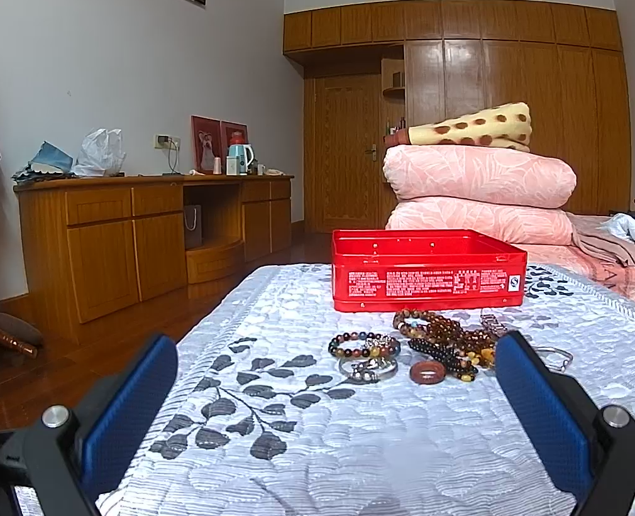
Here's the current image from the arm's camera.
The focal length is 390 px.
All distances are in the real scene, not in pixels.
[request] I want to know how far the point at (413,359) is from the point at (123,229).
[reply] Roughly 1.61 metres.
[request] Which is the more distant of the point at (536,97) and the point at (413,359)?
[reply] The point at (536,97).
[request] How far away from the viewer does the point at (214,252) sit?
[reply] Roughly 2.19 metres.
